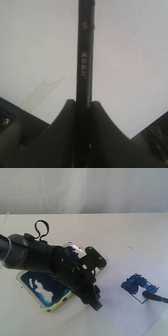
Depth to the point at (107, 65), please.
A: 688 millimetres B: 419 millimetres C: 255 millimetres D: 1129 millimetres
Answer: C: 255 millimetres
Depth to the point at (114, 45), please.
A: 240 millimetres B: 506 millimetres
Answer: A: 240 millimetres
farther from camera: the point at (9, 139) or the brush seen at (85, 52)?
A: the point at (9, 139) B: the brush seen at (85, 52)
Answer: A: the point at (9, 139)
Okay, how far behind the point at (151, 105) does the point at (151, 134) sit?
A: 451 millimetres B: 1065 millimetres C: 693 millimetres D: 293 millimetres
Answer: A: 451 millimetres
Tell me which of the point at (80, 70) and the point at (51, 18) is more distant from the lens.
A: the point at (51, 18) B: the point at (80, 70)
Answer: A: the point at (51, 18)
